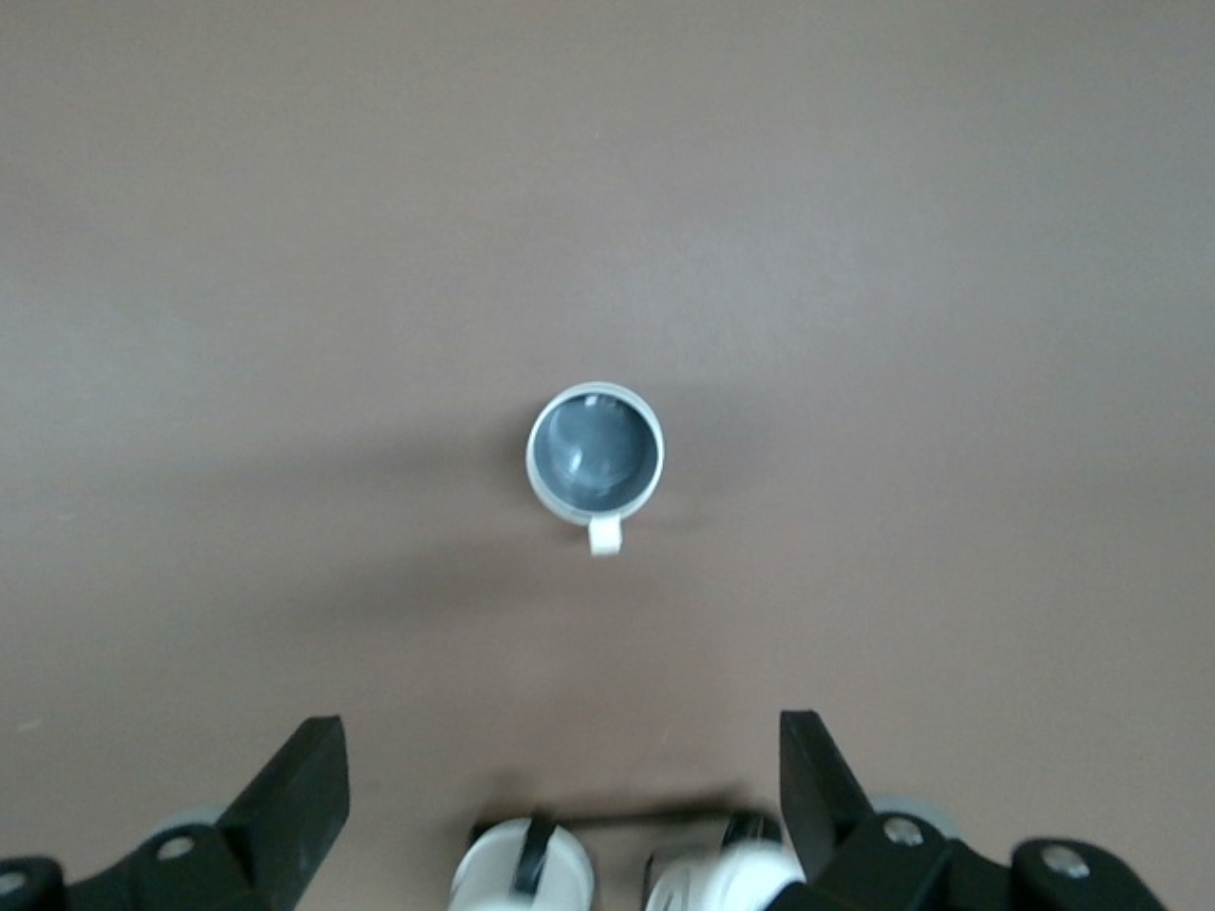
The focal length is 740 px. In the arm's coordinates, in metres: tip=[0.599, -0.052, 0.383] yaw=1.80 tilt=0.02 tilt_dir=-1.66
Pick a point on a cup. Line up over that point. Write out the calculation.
Cup: at (597, 450)
Spot straight below the gripper: (601, 495)
Error right in the image: about -0.004 m
Error up in the image: about 0.028 m
Image right, in the arm's axes = (cos(yaw), sin(yaw)) = (cos(1.80), sin(1.80)) = (-0.227, 0.974)
Image up, in the arm's axes = (-sin(yaw), cos(yaw)) = (-0.974, -0.227)
Move = error right * image right + error up * image up = -0.004 * (-0.227, 0.974) + 0.028 * (-0.974, -0.227) = (-0.026, -0.010) m
Target = tip + move = (0.599, -0.052) + (-0.026, -0.010) = (0.573, -0.062) m
Length of the move = sqrt((-0.026)^2 + (-0.010)^2) = 0.028 m
Lined up to begin with (within 0.02 m)? 0.028 >= 0.02, so no
